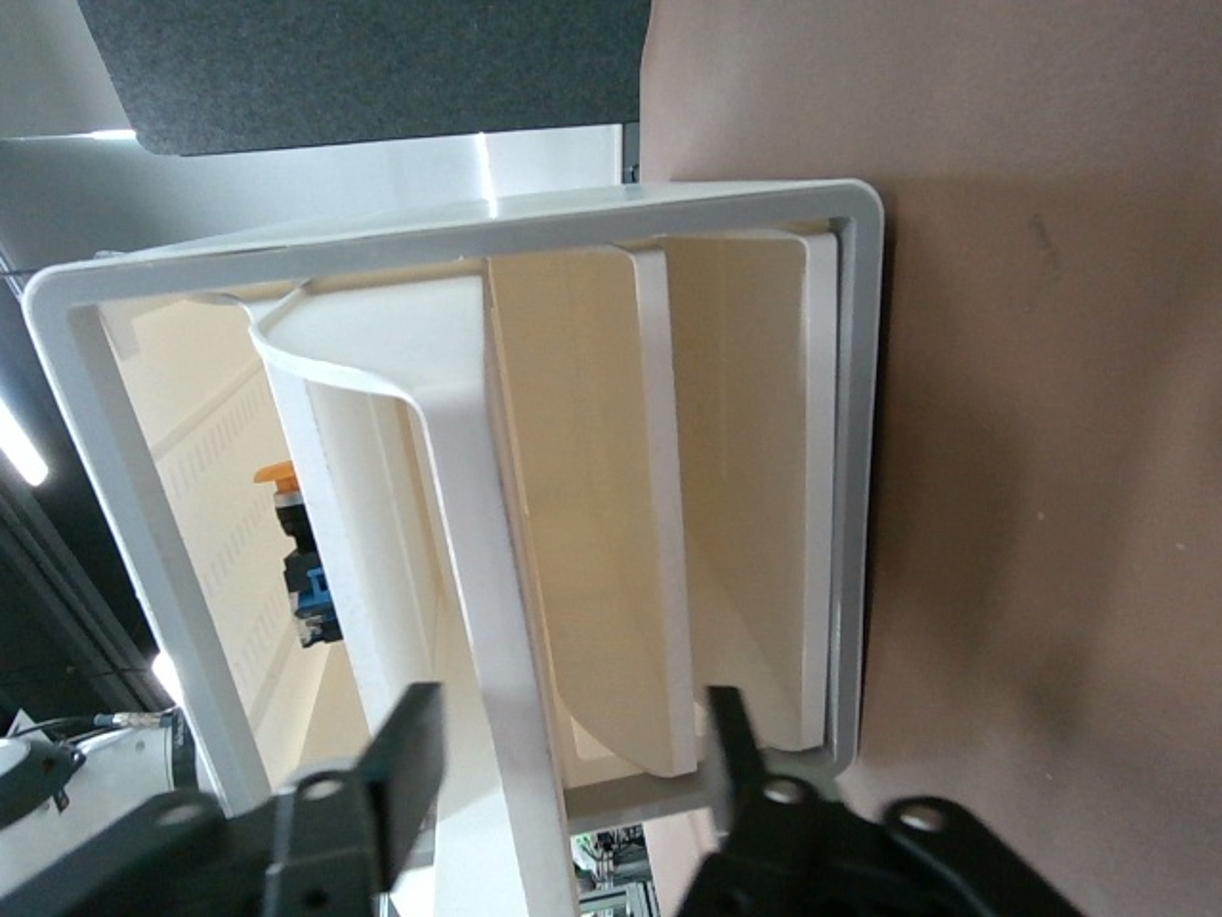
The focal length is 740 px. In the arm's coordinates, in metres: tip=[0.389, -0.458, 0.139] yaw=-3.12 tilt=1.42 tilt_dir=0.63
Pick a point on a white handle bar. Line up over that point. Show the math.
White handle bar: pixel (478, 554)
Where the gripper would land: (1142, 635)
Gap right in the picture: about -0.044 m
Gap up in the picture: about 0.019 m
Picture right, in the arm's axes = (cos(yaw), sin(yaw)) = (cos(-3.12), sin(-3.12)) = (-1.000, -0.022)
Picture up, in the arm's axes = (-sin(yaw), cos(yaw)) = (0.022, -1.000)
Move = gap right * picture right + gap up * picture up = -0.044 * (-1.000, -0.022) + 0.019 * (0.022, -1.000) = (0.044, -0.018) m
New position = tip + move = (0.389, -0.458) + (0.044, -0.018) = (0.433, -0.476) m
Length of the move = sqrt(0.044^2 + (-0.018)^2) = 0.048 m
Lined up before the move (within 0.02 m)? 0.048 >= 0.02, so no
